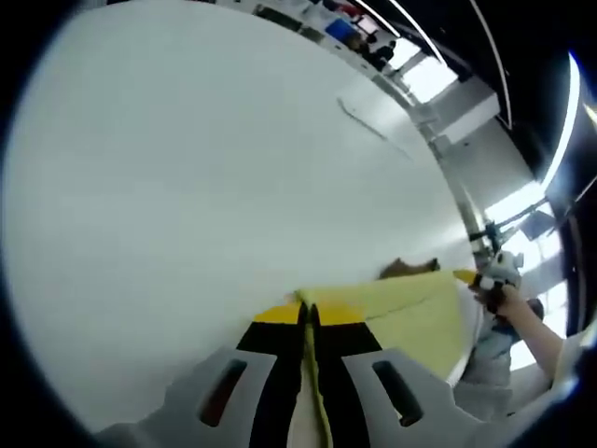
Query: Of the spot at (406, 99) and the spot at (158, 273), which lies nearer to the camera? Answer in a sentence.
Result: In the comparison between the spot at (406, 99) and the spot at (158, 273), the closer to the camera is the spot at (158, 273).
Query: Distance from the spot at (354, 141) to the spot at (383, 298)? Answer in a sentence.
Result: Measured in 3D, the distance from the spot at (383, 298) to the spot at (354, 141) is 0.227 m.
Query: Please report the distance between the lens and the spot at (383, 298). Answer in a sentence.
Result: From the look of it, the spot at (383, 298) is 0.153 m from the camera.
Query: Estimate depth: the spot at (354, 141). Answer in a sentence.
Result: Seen from the camera, the spot at (354, 141) lies at a depth of 0.280 m.
